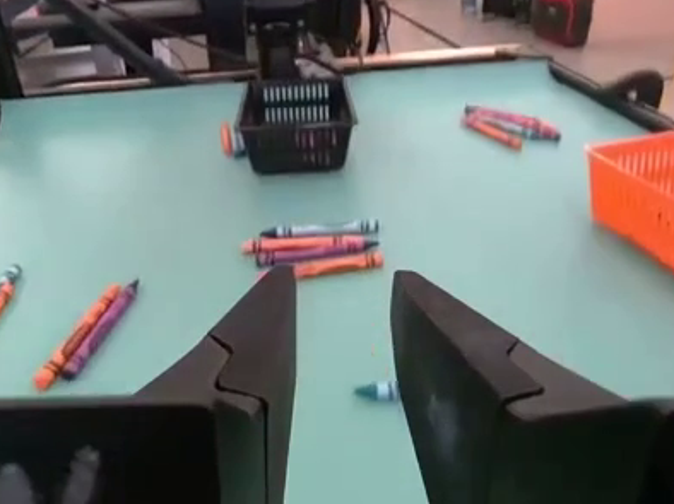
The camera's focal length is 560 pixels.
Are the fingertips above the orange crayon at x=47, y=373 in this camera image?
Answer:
yes
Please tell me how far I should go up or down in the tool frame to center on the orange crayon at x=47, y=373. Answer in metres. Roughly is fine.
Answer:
down: 0.14 m
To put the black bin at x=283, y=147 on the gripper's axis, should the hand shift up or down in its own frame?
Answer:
down
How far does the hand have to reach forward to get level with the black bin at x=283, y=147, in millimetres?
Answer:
about 396 mm
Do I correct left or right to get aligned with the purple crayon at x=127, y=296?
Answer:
left
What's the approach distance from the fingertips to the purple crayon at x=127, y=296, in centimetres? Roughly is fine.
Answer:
about 23 cm
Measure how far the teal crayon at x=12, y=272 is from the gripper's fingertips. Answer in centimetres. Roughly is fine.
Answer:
about 36 cm
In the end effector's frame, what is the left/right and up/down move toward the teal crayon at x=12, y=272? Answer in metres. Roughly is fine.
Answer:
left: 0.22 m and down: 0.13 m
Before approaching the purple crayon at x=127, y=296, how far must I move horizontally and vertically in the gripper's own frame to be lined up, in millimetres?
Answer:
left: 124 mm and down: 133 mm
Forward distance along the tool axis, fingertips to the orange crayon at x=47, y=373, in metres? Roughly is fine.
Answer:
about 0.16 m
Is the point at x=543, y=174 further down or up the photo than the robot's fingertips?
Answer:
up
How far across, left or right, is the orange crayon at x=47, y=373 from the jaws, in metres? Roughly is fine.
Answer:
left: 0.15 m
